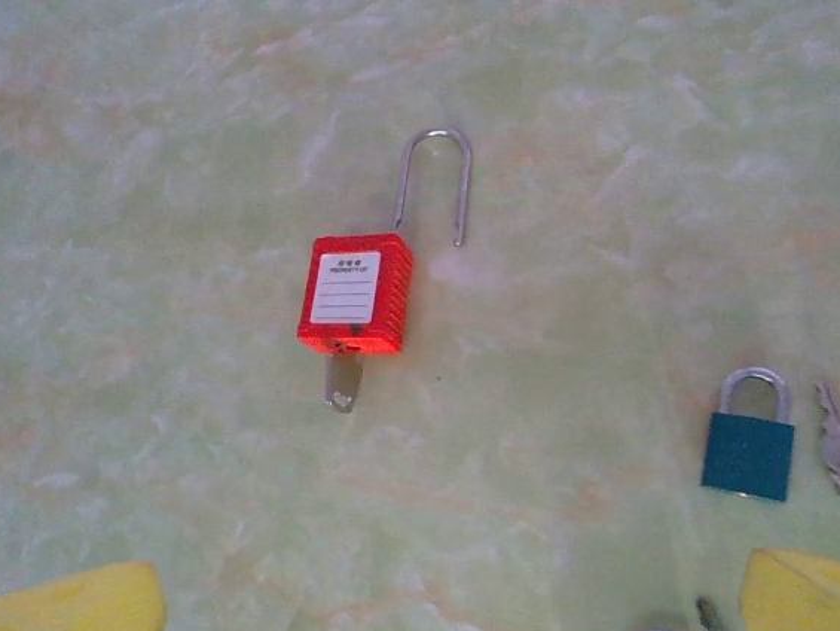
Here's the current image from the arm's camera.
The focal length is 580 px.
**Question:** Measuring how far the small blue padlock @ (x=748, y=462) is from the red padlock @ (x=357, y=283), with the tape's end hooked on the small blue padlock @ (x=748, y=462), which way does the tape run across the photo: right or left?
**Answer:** left

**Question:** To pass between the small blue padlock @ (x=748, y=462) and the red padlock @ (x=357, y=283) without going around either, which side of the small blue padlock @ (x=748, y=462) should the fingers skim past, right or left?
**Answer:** left

